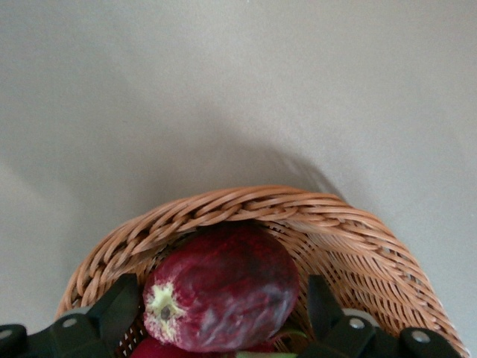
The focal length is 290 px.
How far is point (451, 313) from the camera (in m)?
0.258
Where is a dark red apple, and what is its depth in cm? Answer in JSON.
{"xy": [222, 292], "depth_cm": 14.2}
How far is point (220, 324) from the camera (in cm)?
14.2
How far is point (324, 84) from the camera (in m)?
0.194
